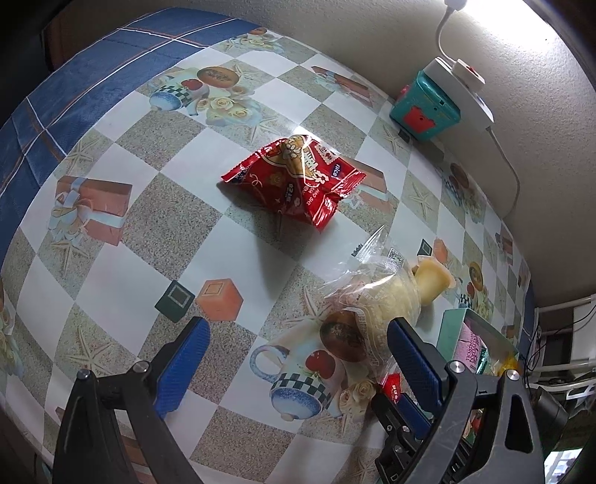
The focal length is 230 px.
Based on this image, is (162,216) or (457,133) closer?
(162,216)

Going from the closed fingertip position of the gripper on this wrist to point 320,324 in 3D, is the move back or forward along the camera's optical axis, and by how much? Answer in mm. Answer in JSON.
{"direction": "forward", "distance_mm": 40}

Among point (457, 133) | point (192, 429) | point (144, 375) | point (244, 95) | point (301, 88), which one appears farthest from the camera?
point (457, 133)

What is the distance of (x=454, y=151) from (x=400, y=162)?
184 millimetres

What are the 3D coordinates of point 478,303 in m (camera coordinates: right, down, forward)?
(0.269, 0.070, 0.256)

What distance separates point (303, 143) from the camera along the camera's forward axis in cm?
15.0

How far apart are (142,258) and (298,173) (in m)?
0.12

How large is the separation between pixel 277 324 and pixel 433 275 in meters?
0.15

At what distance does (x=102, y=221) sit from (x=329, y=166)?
0.18 metres

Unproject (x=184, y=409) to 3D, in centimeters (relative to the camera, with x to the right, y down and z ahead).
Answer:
(-8.0, 10.9, 12.1)

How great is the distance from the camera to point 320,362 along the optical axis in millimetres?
163

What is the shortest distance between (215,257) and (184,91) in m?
0.18

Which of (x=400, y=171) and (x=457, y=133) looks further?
(x=457, y=133)

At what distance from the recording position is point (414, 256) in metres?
0.22

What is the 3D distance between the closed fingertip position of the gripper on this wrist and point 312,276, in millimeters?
51

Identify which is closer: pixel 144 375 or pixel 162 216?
pixel 144 375

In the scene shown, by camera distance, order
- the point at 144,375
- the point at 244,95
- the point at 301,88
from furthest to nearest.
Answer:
the point at 301,88, the point at 244,95, the point at 144,375

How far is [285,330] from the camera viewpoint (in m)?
0.16

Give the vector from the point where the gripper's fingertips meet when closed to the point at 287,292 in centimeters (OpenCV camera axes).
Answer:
(-0.7, -0.8, 3.7)

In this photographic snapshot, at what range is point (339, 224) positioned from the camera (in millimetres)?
196

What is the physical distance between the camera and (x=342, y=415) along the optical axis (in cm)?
15.8

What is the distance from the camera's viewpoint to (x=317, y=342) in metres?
0.17

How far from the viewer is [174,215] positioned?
14.9 centimetres

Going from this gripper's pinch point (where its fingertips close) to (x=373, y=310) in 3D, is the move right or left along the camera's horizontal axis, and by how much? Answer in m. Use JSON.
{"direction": "right", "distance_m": 0.052}

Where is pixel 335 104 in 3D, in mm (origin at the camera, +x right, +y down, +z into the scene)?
(47, -188, 236)

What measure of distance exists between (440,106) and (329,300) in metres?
0.28

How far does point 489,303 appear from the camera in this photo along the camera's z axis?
0.882ft
